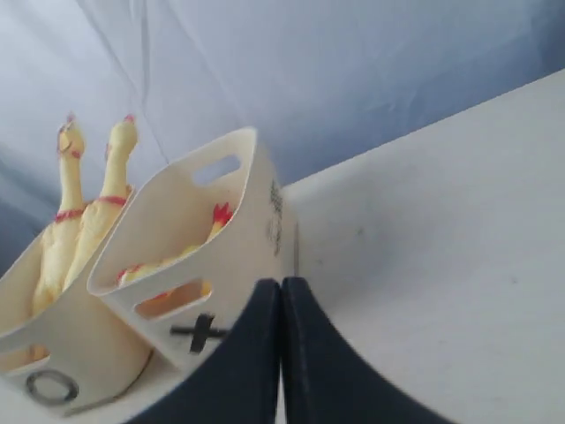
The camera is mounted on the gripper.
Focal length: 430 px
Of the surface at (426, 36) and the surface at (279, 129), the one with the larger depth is the surface at (279, 129).
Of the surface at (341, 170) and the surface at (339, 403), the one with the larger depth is the surface at (341, 170).
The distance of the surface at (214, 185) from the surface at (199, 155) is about 2.0 inches.
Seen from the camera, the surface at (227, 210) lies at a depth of 24.7 inches.
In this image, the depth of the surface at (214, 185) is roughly 24.4 inches.
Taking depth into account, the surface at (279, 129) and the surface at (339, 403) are 29.1 inches apart.
